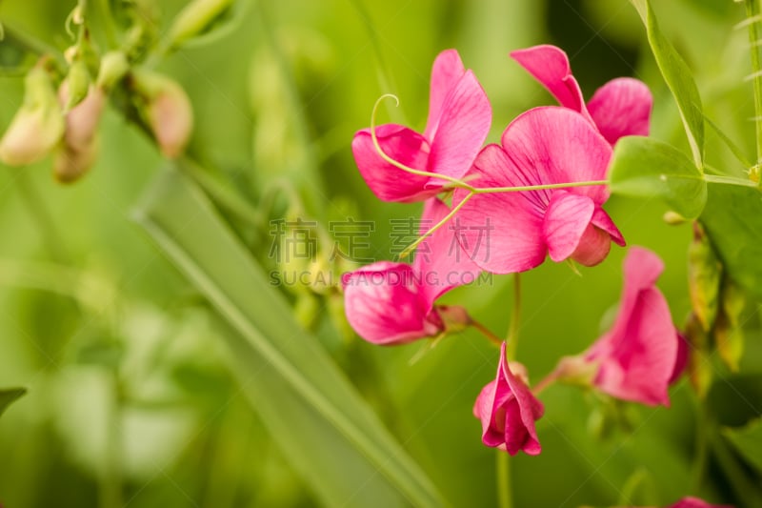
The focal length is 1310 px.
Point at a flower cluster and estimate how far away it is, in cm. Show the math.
Location: (519, 229)
Edges: (448, 51), (539, 452)
Apparent span = √((539 - 448)² + (452 - 51)²) = 411 px
Actual span ≈ 5.0 cm
Distance from the camera = focal length · actual span / apparent span = 1310 · 5.0 / 411 = 15.9 cm
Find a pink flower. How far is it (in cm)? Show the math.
Location: (539, 211)
Edges: (493, 272), (585, 121)
Apparent span = √((585 - 493)² + (272 - 121)²) = 177 px
Actual span ≈ 2.1 cm
Distance from the camera = focal length · actual span / apparent span = 1310 · 2.1 / 177 = 15.5 cm
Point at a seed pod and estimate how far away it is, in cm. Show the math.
Location: (703, 277)
Edges: (697, 222), (708, 331)
Apparent span = √((708 - 697)² + (331 - 222)²) = 110 px
Actual span ≈ 1.4 cm
Distance from the camera = focal length · actual span / apparent span = 1310 · 1.4 / 110 = 16.7 cm
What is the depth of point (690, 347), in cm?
18.3
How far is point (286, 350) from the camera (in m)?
0.190
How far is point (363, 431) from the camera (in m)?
0.184
